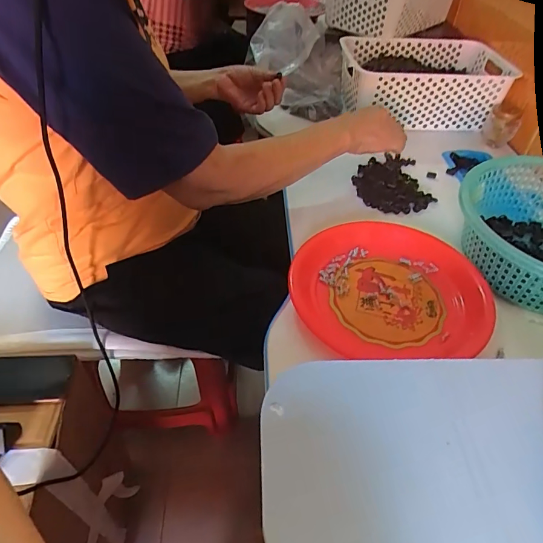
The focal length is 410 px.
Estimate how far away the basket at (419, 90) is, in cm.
81.1
